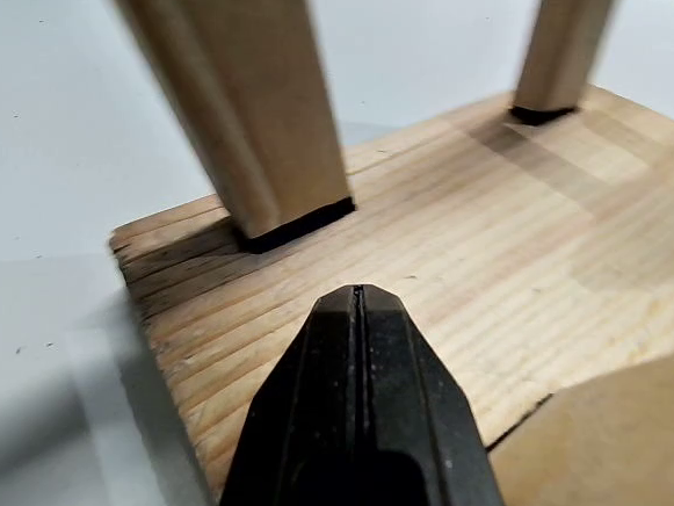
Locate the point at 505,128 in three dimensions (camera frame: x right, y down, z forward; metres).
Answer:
(0.078, -0.058, 0.165)

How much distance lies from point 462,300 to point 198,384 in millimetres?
76

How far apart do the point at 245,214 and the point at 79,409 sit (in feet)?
0.225

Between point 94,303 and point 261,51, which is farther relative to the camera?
point 94,303

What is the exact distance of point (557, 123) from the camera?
167 mm

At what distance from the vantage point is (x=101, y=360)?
0.102 metres

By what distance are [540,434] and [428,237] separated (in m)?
0.066

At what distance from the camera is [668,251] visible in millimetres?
116

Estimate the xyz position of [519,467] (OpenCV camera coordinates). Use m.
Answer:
(0.035, 0.041, 0.065)

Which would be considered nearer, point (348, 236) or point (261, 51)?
point (261, 51)

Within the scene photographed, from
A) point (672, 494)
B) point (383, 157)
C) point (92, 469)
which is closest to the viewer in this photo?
point (672, 494)

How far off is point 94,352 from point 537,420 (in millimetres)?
120

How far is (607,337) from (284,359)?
0.090m

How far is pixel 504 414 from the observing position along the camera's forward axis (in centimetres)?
8.1

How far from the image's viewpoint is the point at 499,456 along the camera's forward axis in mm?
69

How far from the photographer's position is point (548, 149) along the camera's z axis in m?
0.154

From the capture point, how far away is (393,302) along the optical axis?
3.30 inches

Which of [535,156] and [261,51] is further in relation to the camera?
[535,156]

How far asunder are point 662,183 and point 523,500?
149 millimetres

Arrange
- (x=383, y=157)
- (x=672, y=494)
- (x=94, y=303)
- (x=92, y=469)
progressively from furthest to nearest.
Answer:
(x=383, y=157)
(x=94, y=303)
(x=92, y=469)
(x=672, y=494)

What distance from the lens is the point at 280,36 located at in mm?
88

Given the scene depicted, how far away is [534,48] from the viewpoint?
165mm

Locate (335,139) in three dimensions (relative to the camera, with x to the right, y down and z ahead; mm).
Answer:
(0, -34, 110)
